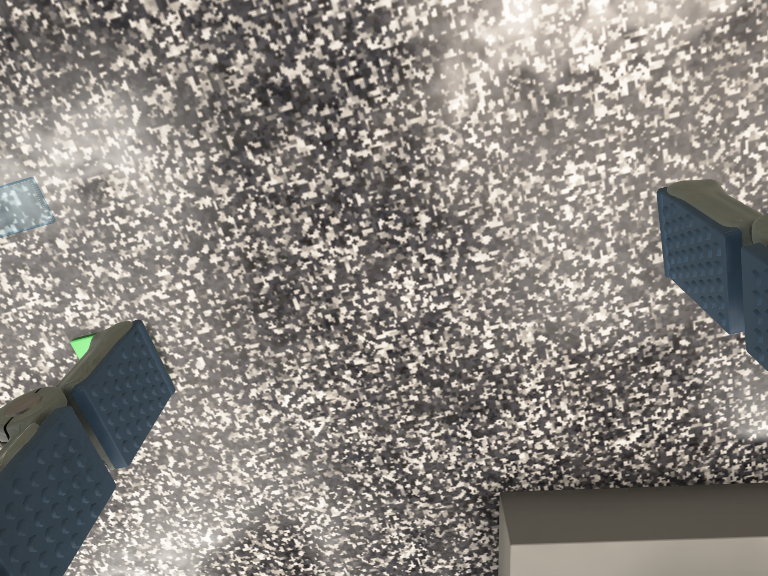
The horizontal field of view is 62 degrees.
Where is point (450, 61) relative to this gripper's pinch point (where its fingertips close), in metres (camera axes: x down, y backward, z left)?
(-0.171, -0.301, -0.046)

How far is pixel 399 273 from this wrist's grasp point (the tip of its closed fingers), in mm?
375

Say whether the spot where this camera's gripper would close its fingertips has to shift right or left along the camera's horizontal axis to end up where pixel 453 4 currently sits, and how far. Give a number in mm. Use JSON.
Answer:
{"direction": "right", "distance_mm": 46}

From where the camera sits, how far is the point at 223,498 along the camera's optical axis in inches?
25.77

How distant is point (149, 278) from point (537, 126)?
349 mm

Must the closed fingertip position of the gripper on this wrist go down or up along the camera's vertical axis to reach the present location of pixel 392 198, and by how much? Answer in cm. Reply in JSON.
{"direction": "up", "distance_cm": 7.5}

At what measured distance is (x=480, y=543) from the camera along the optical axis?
2.211ft

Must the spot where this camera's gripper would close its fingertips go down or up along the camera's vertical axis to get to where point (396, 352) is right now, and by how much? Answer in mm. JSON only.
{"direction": "down", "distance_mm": 56}

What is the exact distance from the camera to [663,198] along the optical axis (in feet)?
0.503

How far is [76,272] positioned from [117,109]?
5.93 inches

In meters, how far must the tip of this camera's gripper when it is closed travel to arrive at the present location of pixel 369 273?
0.375

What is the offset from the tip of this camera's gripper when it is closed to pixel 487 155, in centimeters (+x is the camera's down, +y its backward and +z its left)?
(-10.7, -33.0, -7.8)

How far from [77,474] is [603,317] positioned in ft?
1.629

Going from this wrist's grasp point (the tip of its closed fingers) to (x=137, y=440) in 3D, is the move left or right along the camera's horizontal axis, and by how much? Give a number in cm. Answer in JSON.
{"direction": "left", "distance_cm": 6.5}

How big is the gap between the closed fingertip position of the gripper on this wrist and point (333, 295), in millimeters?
387

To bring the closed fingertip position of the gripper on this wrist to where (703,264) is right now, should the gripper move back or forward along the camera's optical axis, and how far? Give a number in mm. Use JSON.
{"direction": "back", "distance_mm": 31}

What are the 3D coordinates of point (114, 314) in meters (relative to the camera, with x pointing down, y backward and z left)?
(0.024, -0.567, 0.241)

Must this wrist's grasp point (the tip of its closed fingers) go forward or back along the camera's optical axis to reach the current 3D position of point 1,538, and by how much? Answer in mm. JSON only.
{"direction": "back", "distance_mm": 58}

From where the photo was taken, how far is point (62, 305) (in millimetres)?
564

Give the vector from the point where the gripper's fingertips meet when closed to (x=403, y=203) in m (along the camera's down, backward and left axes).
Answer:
(-0.071, -0.348, -0.012)
